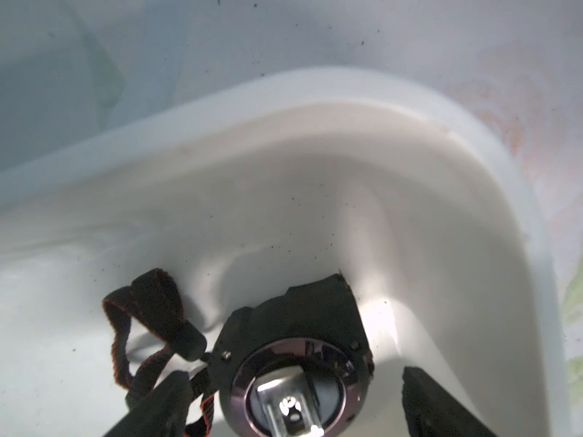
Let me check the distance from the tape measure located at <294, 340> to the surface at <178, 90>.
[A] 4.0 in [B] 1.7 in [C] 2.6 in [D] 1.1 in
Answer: A
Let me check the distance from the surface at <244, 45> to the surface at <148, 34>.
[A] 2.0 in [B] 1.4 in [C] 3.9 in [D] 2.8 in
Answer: B
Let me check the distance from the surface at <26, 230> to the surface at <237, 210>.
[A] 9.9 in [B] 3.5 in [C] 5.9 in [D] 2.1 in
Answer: B
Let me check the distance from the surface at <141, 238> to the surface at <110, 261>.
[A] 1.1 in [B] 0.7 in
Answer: B
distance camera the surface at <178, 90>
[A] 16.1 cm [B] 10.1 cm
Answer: B
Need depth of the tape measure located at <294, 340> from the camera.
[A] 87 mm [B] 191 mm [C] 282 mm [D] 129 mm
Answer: A
